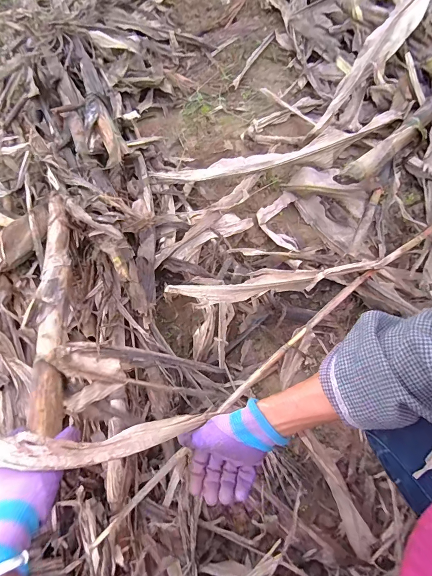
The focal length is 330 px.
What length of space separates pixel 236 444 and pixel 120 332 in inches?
12.56

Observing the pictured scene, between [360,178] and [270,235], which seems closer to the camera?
[360,178]

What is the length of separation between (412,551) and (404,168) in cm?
77.3

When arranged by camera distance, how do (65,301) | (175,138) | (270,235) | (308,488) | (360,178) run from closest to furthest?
1. (65,301)
2. (308,488)
3. (360,178)
4. (270,235)
5. (175,138)

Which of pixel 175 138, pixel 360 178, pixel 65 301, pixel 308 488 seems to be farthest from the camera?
pixel 175 138

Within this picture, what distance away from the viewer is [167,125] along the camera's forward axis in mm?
962

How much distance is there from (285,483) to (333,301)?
31.2 cm

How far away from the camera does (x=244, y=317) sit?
0.718 m

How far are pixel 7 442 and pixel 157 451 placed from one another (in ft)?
1.117

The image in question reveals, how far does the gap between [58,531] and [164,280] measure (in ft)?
1.556

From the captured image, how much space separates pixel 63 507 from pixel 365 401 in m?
0.478

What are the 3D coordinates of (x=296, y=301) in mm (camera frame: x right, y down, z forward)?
(182, 31, 756)

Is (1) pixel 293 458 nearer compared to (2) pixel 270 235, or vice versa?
(1) pixel 293 458

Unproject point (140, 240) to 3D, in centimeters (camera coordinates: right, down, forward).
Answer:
(-15.8, -9.8, 69.7)

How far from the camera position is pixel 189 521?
49.9cm

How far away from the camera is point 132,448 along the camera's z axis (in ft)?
1.191

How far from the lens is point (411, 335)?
1.009ft

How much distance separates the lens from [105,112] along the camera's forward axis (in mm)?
749

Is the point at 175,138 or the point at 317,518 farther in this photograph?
the point at 175,138

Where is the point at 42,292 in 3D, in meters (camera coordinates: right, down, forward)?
(-0.255, 0.006, 0.492)

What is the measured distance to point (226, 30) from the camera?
1106mm

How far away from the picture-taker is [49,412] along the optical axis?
0.382 metres

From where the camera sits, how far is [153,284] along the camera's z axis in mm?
664
